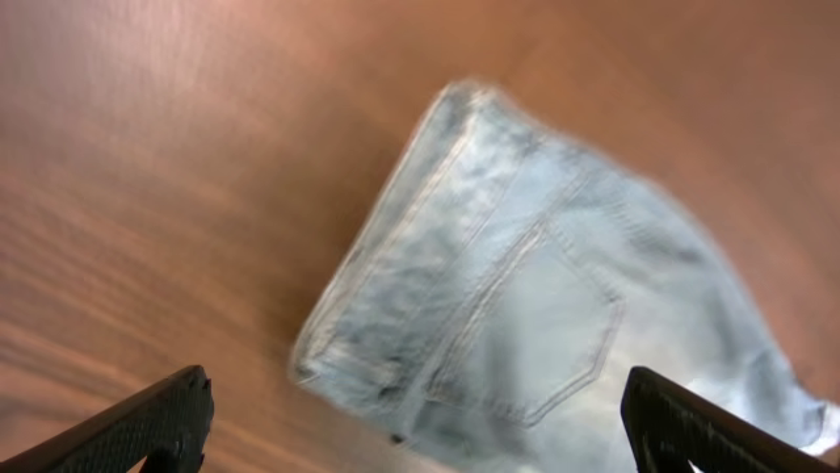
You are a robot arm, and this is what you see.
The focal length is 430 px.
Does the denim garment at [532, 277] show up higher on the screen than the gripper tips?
yes
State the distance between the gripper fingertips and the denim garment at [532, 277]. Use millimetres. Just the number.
197
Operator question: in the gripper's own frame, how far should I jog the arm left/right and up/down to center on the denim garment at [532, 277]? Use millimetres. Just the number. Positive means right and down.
(72, 74)
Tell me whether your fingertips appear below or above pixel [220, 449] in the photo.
above
